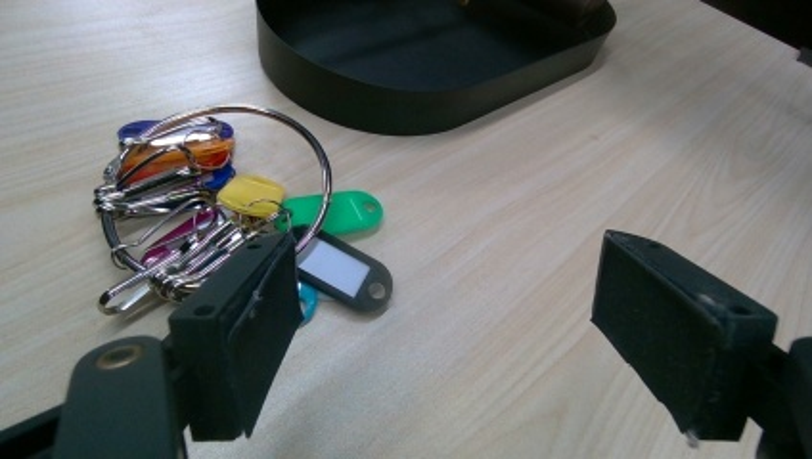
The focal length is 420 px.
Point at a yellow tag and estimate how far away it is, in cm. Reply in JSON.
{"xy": [251, 196], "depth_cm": 16.7}
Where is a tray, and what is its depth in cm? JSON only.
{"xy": [401, 67], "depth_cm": 26.8}
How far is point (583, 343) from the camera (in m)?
0.172
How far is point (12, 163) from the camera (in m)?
0.168
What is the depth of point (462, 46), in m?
0.301
